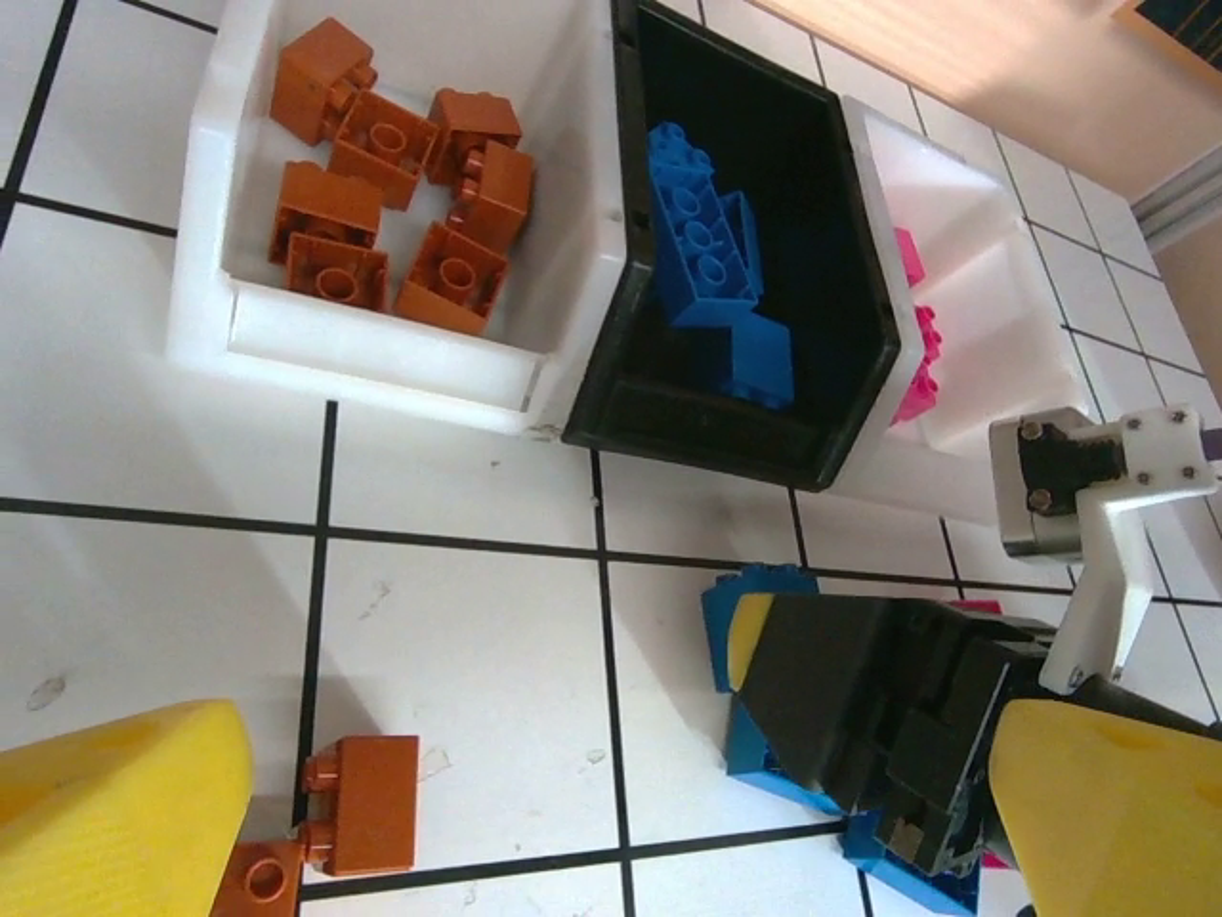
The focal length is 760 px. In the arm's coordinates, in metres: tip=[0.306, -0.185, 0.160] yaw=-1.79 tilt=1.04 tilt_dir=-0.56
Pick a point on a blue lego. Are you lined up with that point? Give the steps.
Blue lego: at (760, 574)
Going straight down, the gripper lands at: (375, 799)
Offset right in the image ≈ 0.138 m
Offset up in the image ≈ 0.085 m
Image right, in the arm's axes = (cos(yaw), sin(yaw)) = (cos(-1.79), sin(-1.79)) = (-0.217, -0.976)
Image up, in the arm's axes = (-sin(yaw), cos(yaw)) = (0.976, -0.217)
Move = offset right × image right + offset up × image up = 0.138 × (-0.217, -0.976) + 0.085 × (0.976, -0.217) = (0.053, -0.153) m
Target = tip + move = (0.306, -0.185) + (0.053, -0.153) = (0.359, -0.338) m
Distance to move = √(0.053² + (-0.153)²) = 0.162 m
Lined up (within 0.02 m)? 0.162 ≥ 0.02, so no
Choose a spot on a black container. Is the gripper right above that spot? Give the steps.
Black container: at (770, 128)
Going straight down, the gripper lands at: (375, 799)
Offset right in the image ≈ 0.130 m
Offset up in the image ≈ 0.285 m
Image right, in the arm's axes = (cos(yaw), sin(yaw)) = (cos(-1.79), sin(-1.79)) = (-0.217, -0.976)
Image up, in the arm's axes = (-sin(yaw), cos(yaw)) = (0.976, -0.217)
Move = offset right × image right + offset up × image up = 0.130 × (-0.217, -0.976) + 0.285 × (0.976, -0.217) = (0.250, -0.189) m
Target = tip + move = (0.306, -0.185) + (0.250, -0.189) = (0.556, -0.374) m
Distance to move = √(0.250² + (-0.189)²) = 0.313 m
Lined up (within 0.02 m)? 0.313 ≥ 0.02, so no
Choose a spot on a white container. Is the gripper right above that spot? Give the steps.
White container: at (537, 52)
Going straight down, the gripper lands at: (375, 799)
Offset right in the image ≈ 0.019 m
Offset up in the image ≈ 0.278 m
Image right, in the arm's axes = (cos(yaw), sin(yaw)) = (cos(-1.79), sin(-1.79)) = (-0.217, -0.976)
Image up, in the arm's axes = (-sin(yaw), cos(yaw)) = (0.976, -0.217)
Move = offset right × image right + offset up × image up = 0.019 × (-0.217, -0.976) + 0.278 × (0.976, -0.217) = (0.267, -0.079) m
Target = tip + move = (0.306, -0.185) + (0.267, -0.079) = (0.573, -0.264) m
Distance to move = √(0.267² + (-0.079)²) = 0.278 m
Lined up (within 0.02 m)? 0.278 ≥ 0.02, so no
